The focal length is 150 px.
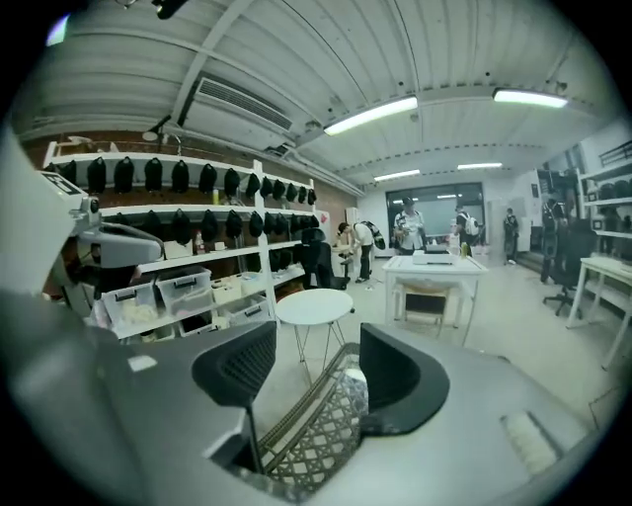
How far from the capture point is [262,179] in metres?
1.492

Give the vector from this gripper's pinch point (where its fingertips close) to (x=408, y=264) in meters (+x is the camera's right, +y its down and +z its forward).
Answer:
(0.773, 0.046, 1.048)

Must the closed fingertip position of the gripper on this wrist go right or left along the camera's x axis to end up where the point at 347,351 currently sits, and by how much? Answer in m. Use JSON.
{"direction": "right", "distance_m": 0.116}

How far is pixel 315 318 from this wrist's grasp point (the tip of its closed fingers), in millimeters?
691

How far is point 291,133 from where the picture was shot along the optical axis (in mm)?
2120

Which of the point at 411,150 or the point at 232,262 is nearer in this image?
the point at 232,262

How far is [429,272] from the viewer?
925 mm

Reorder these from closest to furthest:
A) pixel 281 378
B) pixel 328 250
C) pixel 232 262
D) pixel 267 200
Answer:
pixel 281 378 → pixel 328 250 → pixel 232 262 → pixel 267 200

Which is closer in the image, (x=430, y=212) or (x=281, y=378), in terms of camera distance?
(x=281, y=378)

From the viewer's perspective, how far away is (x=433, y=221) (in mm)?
4045

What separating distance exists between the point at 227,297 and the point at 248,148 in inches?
80.63

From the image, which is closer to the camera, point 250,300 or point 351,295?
point 250,300

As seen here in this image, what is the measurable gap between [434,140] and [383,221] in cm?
300.9

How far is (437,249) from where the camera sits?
104.7 centimetres

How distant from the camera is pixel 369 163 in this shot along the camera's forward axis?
336.4 centimetres

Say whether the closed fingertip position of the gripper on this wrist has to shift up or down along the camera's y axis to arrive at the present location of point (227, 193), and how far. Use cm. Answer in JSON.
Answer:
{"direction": "up", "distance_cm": 61.4}

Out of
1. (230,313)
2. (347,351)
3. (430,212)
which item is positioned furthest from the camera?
(430,212)

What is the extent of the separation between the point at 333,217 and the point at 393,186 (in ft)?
8.318

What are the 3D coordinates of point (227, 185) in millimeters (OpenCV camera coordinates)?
(-832, -619, 1174)

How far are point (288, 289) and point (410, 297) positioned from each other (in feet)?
5.489

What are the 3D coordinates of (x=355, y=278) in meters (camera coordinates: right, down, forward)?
(0.844, 0.587, 3.345)

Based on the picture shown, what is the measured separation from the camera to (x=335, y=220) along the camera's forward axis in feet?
13.577

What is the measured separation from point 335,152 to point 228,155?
7.037ft

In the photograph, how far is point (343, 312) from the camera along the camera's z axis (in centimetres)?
76.5

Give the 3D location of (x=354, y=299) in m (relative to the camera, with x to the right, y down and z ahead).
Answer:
(0.574, 0.760, 2.301)

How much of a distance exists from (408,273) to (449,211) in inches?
179.87

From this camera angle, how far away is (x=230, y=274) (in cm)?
181.5
